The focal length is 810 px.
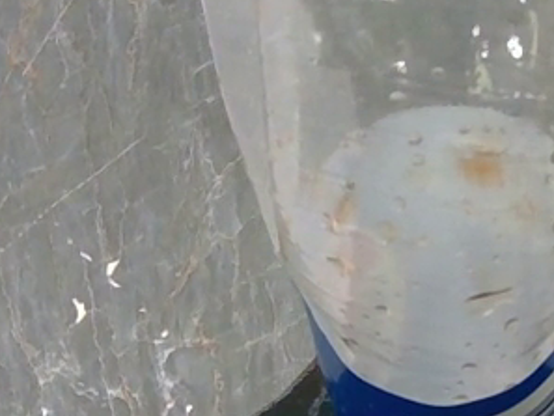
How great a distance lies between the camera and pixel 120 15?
37.4 cm

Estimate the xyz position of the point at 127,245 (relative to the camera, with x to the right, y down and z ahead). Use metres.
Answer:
(-0.057, 0.016, 0.347)

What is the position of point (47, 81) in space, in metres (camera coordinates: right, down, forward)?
(-0.099, -0.056, 0.401)

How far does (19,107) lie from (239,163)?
0.469 feet

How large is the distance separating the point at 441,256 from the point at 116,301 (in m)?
0.282

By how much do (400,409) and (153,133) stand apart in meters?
0.274

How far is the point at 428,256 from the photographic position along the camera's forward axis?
79 millimetres

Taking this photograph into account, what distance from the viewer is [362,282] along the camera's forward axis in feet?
0.270

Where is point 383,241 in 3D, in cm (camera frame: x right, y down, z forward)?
(1.1, 0.3, 8.0)

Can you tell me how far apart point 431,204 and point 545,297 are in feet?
0.051

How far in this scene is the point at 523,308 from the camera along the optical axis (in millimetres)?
79

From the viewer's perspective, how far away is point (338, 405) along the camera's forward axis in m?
0.095

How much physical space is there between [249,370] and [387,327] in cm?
21.9

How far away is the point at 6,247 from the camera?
0.401m

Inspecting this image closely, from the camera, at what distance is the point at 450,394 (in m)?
0.082

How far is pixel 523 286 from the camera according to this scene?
79 mm

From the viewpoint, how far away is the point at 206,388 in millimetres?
308

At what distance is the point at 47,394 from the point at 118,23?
0.160 metres

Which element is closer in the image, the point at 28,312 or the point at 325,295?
the point at 325,295
